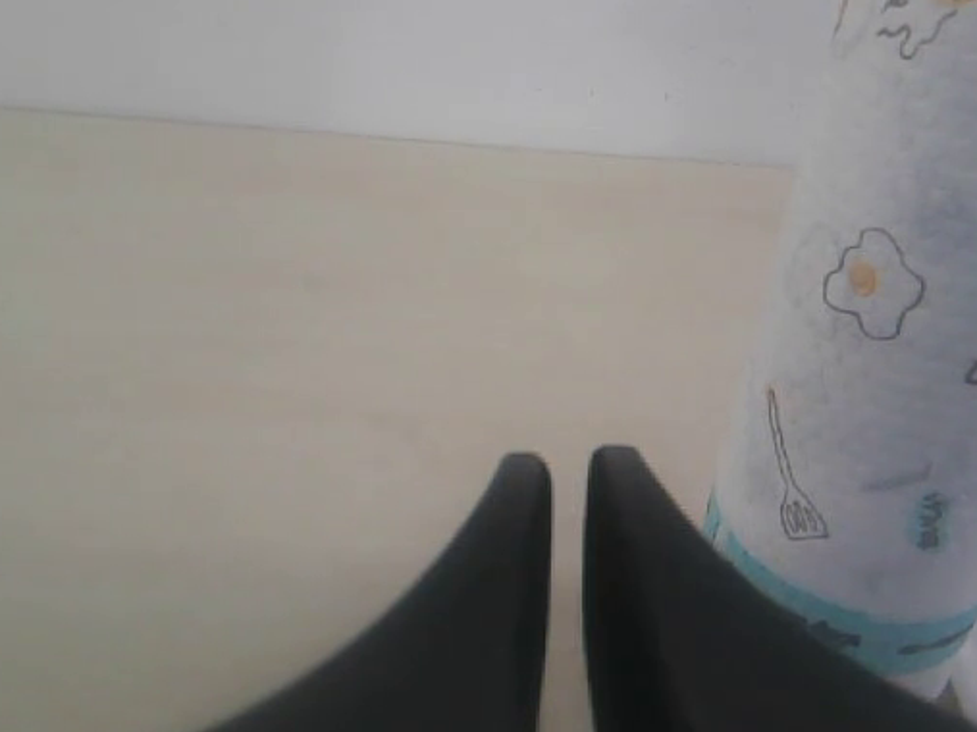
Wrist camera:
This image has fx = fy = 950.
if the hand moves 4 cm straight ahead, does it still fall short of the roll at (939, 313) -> Yes.
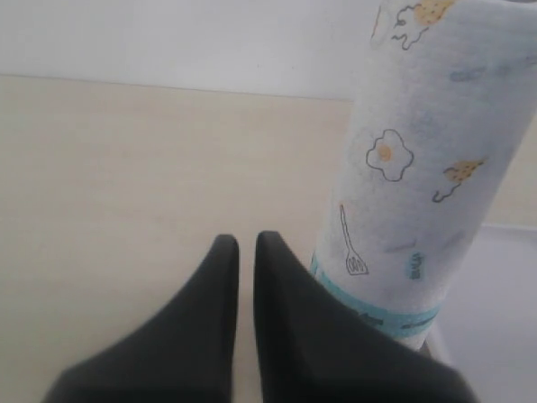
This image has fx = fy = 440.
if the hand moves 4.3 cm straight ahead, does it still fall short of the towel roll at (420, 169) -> Yes.
